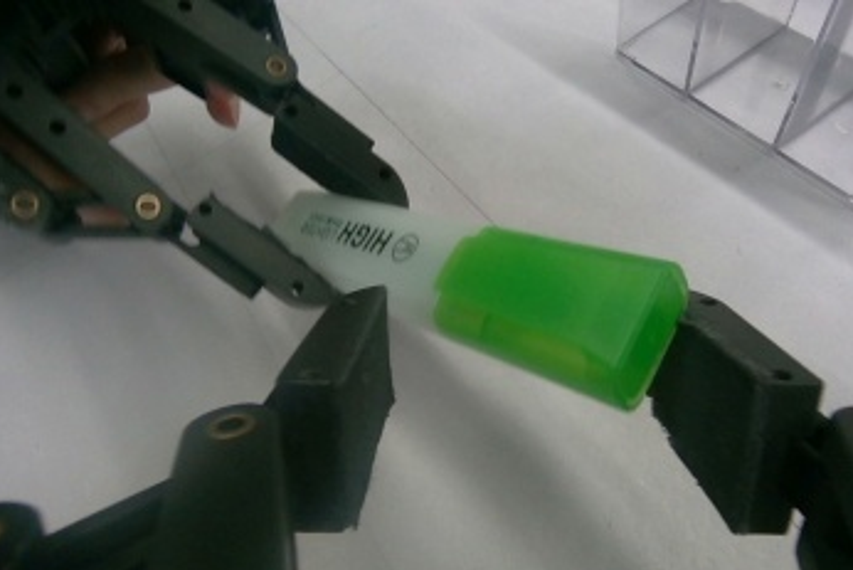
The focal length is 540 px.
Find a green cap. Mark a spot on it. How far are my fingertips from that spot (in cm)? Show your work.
Where the fingertips would meet: at (514, 326), depth ≈ 11.2 cm
Green cap: at (565, 307), depth ≈ 9.3 cm
Forward = object depth - fingertip depth = 9.3 - 11.2 = -1.9 cm
Right of the fingertips ≈ 0.7 cm
Down from the fingertips ≈ -0.5 cm
Total distance = √(forward² + right² + down²) = √((-1.9)² + 0.7² + (-0.5)²) = 2.1 cm
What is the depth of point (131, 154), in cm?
26.0
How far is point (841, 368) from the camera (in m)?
0.15
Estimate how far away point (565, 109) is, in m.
0.23
